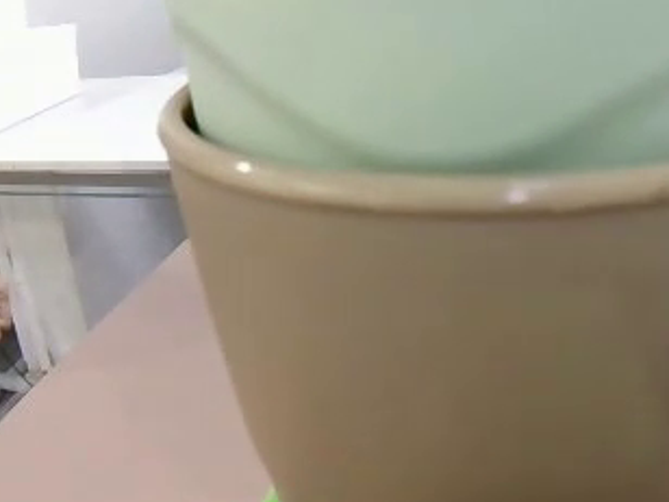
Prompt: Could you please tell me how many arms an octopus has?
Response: Eight arms

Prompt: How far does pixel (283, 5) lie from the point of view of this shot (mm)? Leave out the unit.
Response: 62

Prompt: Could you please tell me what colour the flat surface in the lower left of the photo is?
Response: Pinkish brown

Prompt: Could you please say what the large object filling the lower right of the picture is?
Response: It is a tan cup.

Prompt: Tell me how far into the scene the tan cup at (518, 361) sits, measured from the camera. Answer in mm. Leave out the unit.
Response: 63

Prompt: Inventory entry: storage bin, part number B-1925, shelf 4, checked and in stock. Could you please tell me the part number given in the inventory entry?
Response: The part number is B-1925.

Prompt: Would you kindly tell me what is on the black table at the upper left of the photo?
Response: The table at the upper left is actually white, not black.

